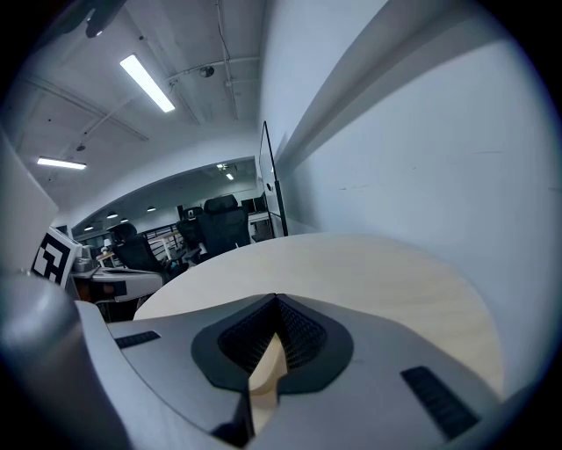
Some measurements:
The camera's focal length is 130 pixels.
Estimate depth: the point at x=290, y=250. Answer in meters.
0.620 meters
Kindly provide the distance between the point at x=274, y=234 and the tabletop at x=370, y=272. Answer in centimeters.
219.0 centimeters
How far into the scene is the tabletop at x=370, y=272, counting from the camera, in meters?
0.320 meters
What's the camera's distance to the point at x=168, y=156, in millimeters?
2390 millimeters
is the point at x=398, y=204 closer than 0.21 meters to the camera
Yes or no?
no
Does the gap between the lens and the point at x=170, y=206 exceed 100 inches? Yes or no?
yes
